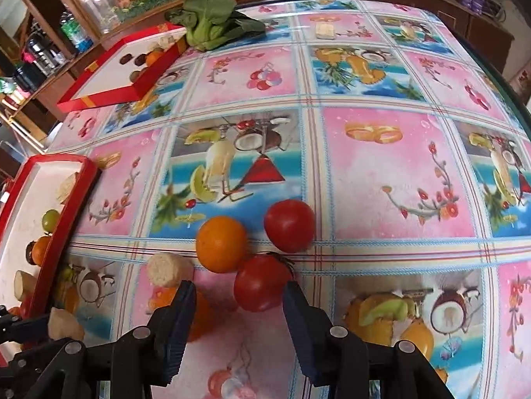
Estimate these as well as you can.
If depth keying removed only the more distant of the green fruit at (51, 218) and the red tomato at (289, 219), would the red tomato at (289, 219) stay in the picture?
Answer: yes
After turning the image a quarter turn clockwise, would the red tomato at (289, 219) sit below or above the green fruit at (51, 218)?
Answer: below
In the picture, is moving to the green fruit at (51, 218) from the centre a move away from or towards the left edge?
Answer: towards
